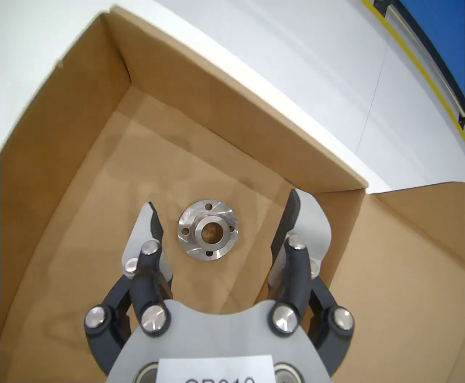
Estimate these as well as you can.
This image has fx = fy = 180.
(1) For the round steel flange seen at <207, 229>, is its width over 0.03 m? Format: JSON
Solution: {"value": true}
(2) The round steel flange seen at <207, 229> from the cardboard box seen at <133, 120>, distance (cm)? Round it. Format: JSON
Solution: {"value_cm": 11}
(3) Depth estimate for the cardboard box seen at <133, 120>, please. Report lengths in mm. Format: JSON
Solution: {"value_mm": 139}
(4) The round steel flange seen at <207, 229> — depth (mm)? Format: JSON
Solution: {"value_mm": 152}
